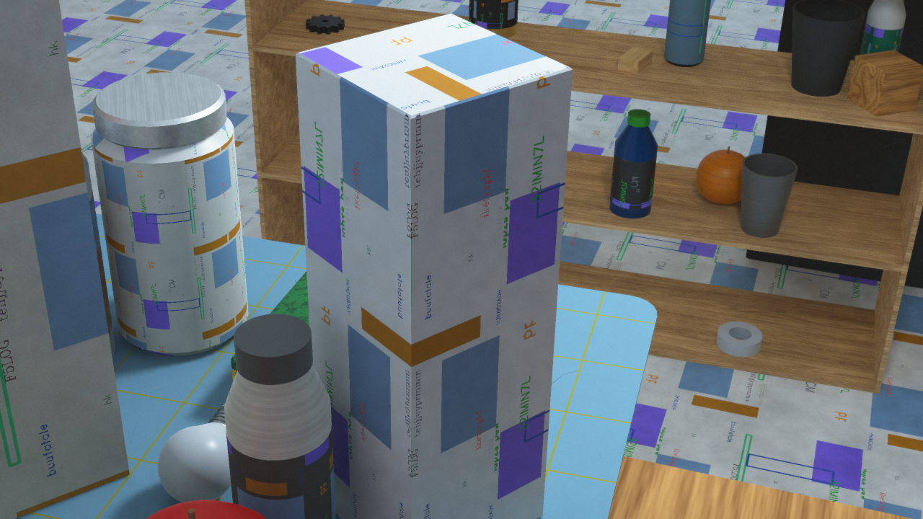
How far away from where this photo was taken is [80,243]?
0.520 metres

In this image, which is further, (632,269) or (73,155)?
(632,269)

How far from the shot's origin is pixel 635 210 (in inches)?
67.92

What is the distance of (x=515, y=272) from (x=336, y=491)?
14.3cm

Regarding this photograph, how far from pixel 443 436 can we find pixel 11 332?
18.3 cm

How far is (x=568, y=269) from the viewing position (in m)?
1.989

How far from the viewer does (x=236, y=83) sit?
2.617 metres

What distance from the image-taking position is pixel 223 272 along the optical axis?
0.654 meters

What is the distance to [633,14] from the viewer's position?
3024mm

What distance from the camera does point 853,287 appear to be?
6.460ft

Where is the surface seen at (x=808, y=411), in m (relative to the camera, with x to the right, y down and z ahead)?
(0.464, 0.203, 1.696)

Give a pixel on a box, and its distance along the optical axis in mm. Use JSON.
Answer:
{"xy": [434, 264], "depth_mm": 457}

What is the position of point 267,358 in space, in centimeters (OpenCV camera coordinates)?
(-7.3, 3.8, 48.0)

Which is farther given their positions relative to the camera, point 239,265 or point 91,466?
point 239,265

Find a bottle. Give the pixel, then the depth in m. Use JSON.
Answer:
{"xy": [279, 422], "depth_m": 0.491}

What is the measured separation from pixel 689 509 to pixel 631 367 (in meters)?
0.107

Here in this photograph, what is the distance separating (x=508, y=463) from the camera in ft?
1.757

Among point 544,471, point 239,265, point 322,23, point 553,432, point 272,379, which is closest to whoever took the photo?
point 272,379

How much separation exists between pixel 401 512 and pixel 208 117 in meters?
0.221
